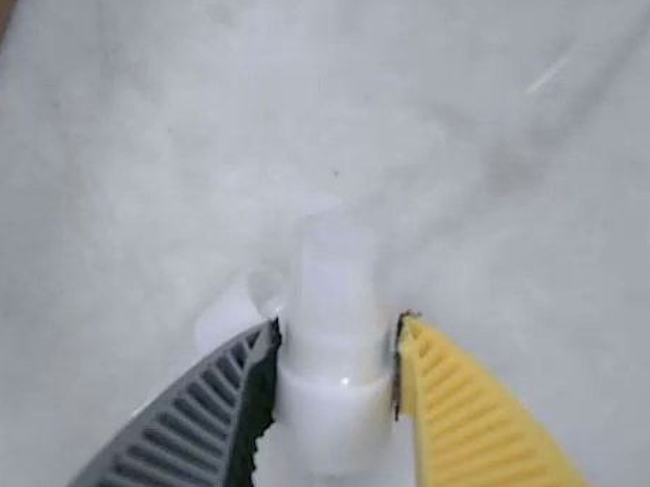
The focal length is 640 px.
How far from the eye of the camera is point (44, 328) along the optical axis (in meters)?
0.167

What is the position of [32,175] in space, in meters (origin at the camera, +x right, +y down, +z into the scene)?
(-0.071, -0.016, 0.160)

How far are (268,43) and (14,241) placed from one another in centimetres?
8.1

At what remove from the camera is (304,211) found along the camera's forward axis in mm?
148

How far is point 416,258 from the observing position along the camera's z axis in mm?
145

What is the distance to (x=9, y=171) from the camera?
16.1cm

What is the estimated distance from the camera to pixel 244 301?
15.1cm

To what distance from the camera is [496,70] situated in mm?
133

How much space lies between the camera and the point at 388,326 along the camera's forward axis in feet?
0.422

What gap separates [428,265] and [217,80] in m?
0.063

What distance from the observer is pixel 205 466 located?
0.093 meters

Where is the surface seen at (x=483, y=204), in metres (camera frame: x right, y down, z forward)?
(0.035, -0.009, 0.140)

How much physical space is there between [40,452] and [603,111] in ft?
0.536

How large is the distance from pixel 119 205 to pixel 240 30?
0.051m

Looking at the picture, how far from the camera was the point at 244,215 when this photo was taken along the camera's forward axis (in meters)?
0.151

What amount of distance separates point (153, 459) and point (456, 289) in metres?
0.077

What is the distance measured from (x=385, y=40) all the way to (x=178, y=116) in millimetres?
50

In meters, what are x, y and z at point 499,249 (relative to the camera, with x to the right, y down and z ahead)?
(0.039, 0.001, 0.141)
